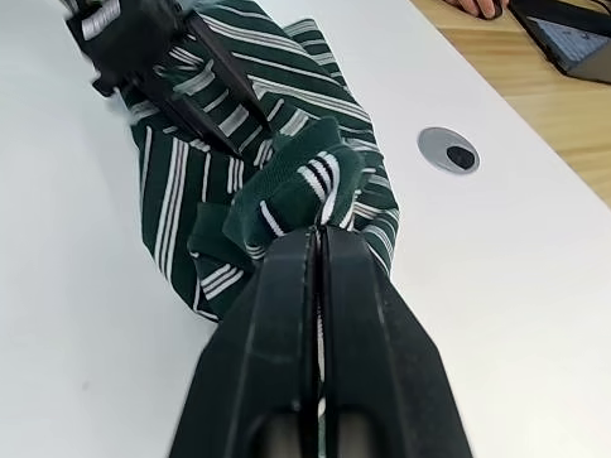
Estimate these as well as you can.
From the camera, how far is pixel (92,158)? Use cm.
Around 24.3 cm
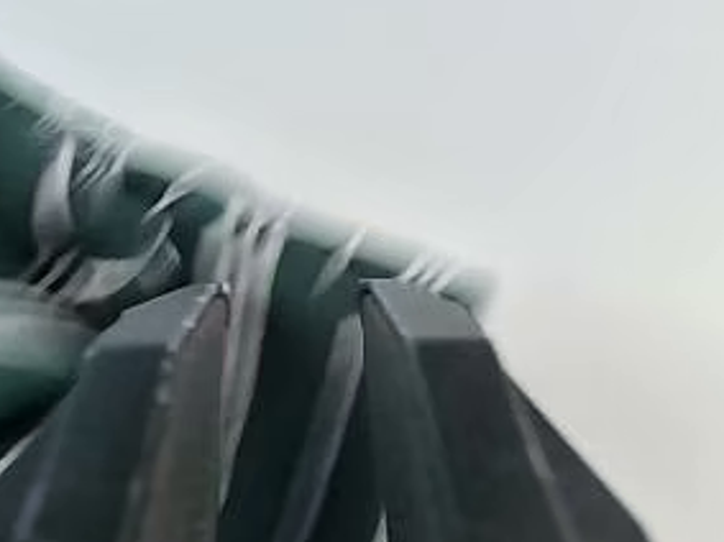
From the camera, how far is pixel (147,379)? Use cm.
Around 6.9 cm
